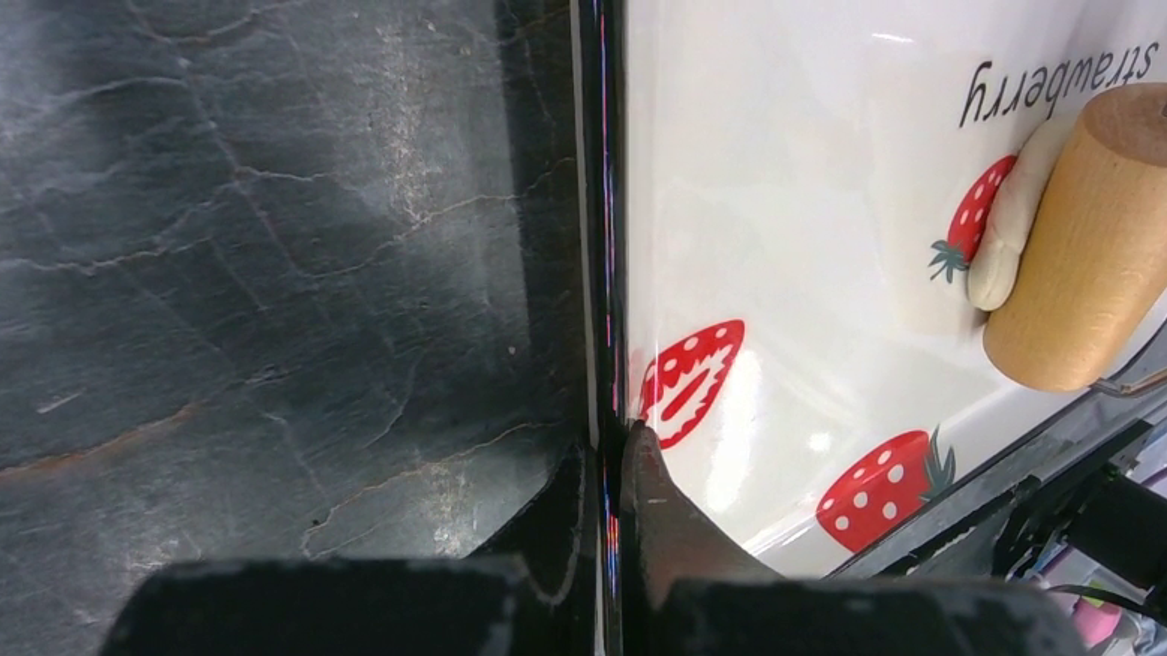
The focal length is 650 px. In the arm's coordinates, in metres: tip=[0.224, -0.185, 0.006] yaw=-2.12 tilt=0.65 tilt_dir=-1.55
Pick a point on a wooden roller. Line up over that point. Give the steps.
Wooden roller: pixel (1149, 168)
Where the gripper would land: (601, 432)
Gap right in the picture ≈ 0.139 m
Gap up in the picture ≈ 0.050 m
Picture right, in the arm's axes = (cos(yaw), sin(yaw)) = (cos(-2.12), sin(-2.12)) = (-0.522, -0.853)
Picture up, in the arm's axes = (-sin(yaw), cos(yaw)) = (0.853, -0.522)
Move = gap right × picture right + gap up × picture up = 0.139 × (-0.522, -0.853) + 0.050 × (0.853, -0.522) = (-0.030, -0.145) m
Goal = tip + move = (0.224, -0.185) + (-0.030, -0.145) = (0.194, -0.330) m
Distance to move = √((-0.030)² + (-0.145)²) = 0.148 m
Lined up to begin with (within 0.02 m)? 0.148 ≥ 0.02, so no
